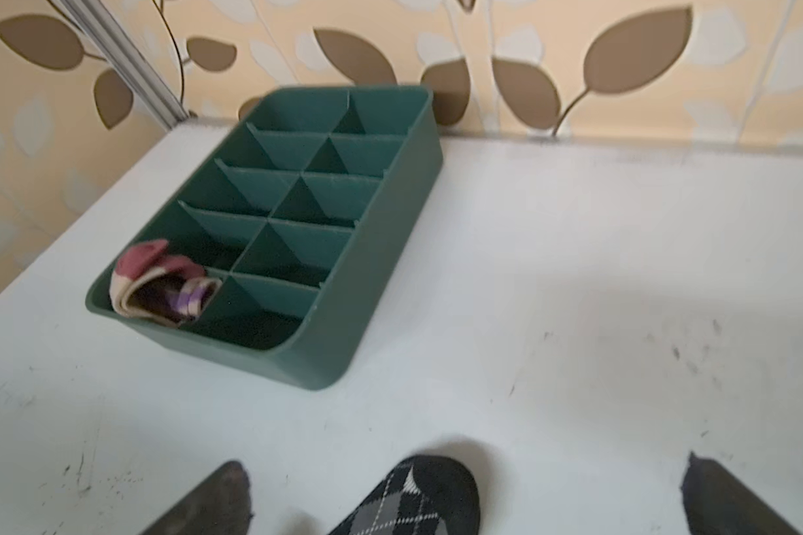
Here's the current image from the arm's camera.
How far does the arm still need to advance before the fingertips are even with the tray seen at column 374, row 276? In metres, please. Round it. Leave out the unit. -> 0.28
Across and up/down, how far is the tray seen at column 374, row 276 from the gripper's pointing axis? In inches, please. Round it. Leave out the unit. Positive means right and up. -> -3, -5
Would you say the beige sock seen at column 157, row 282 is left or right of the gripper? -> left
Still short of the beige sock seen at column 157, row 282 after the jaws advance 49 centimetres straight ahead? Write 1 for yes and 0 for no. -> 0
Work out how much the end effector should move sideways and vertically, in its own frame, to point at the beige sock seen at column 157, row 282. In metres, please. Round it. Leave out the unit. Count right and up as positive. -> -0.26, -0.11
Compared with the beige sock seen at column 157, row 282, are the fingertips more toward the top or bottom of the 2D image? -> bottom
